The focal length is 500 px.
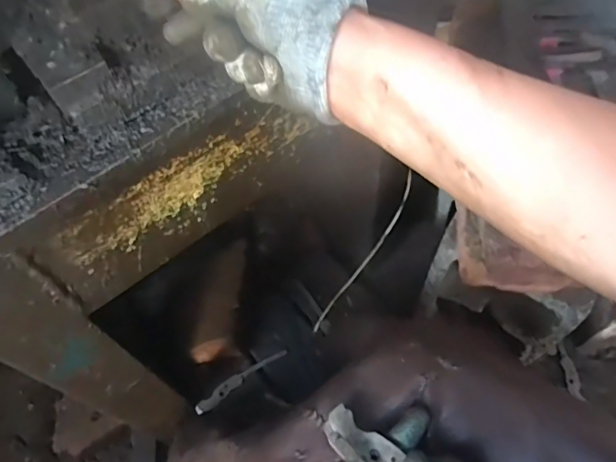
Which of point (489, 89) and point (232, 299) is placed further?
point (232, 299)

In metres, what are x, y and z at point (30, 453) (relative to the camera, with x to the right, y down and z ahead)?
(-0.498, 0.398, 0.903)

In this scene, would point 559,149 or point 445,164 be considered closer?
point 559,149

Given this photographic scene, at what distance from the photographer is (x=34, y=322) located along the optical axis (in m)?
0.453

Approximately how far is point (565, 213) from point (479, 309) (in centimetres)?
49.8

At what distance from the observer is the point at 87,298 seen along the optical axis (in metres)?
0.478

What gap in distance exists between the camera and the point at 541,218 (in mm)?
247

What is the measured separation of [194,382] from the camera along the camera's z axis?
2.923ft

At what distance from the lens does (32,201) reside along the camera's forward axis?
0.349 m

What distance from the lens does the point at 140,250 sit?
486mm

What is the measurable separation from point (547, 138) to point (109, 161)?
0.286 metres

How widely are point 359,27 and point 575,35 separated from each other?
0.393 metres

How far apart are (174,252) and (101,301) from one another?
0.276 ft

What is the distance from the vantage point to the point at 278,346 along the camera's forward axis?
2.920ft

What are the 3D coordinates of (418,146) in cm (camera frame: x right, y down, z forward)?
(6.1, -4.6, 27.6)

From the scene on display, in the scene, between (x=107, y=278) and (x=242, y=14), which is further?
(x=107, y=278)

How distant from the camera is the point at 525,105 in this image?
24.4cm

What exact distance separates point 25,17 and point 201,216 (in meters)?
0.228

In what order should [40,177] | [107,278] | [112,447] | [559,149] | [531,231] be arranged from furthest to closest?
[112,447] > [107,278] > [40,177] > [531,231] > [559,149]

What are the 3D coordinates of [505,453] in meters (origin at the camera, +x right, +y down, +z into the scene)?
(0.153, 0.171, 0.389)

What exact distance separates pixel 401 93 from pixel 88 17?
0.227 metres

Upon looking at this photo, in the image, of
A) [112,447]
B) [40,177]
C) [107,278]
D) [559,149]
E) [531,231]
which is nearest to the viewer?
[559,149]

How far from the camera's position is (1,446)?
876 millimetres
